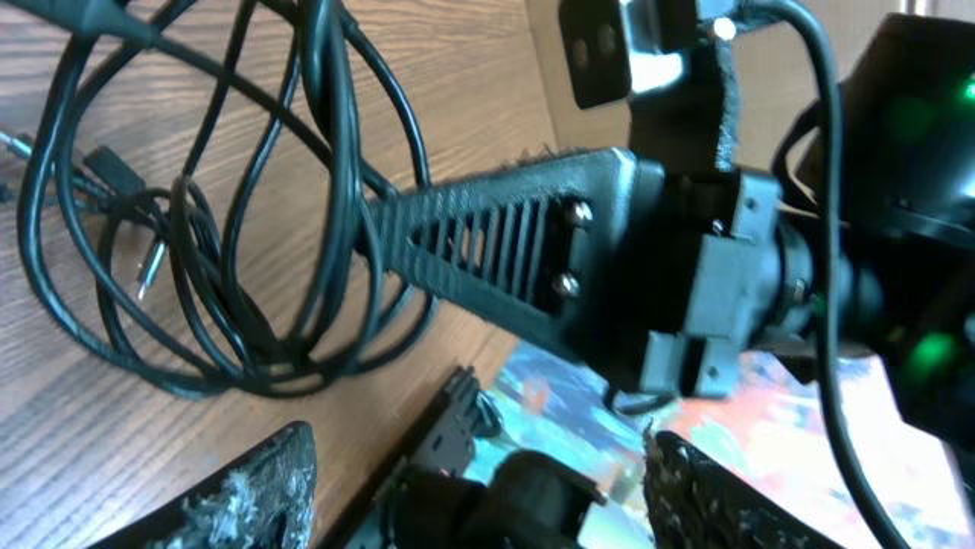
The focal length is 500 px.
Looking at the gripper, is the metal-tipped plug located at (x=157, y=250) off to its left or its right?
Answer: left
What advance is still needed to bring the fingertips level with the metal-tipped plug located at (x=157, y=250)?
Answer: about 0.171 m
